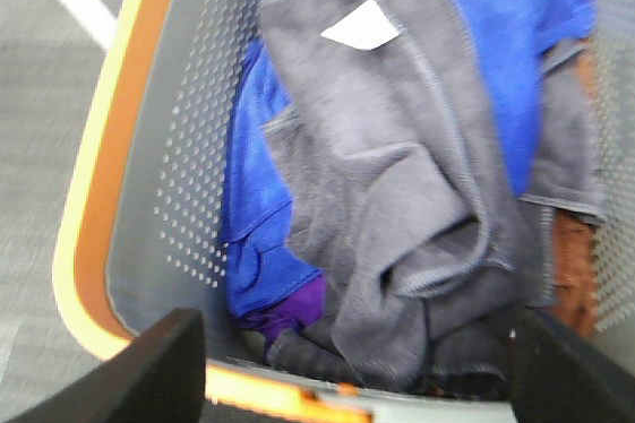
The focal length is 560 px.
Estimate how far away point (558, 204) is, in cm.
35.5
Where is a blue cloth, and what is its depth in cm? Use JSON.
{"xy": [508, 58], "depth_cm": 38.7}
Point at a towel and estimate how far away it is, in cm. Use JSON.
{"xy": [385, 184], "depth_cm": 28.4}
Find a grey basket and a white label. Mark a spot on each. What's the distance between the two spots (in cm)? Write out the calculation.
Grey basket: pixel (187, 172), depth ≈ 33.4 cm
White label: pixel (360, 27), depth ≈ 30.8 cm
Difference across the image ≈ 12.9 cm
Depth difference = 33.4 − 30.8 = 2.6 cm
Total distance = √(difference across the image² + depth difference²) = √(12.9² + 2.6²) = 13.2 cm
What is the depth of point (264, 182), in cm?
38.6
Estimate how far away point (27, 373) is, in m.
1.146
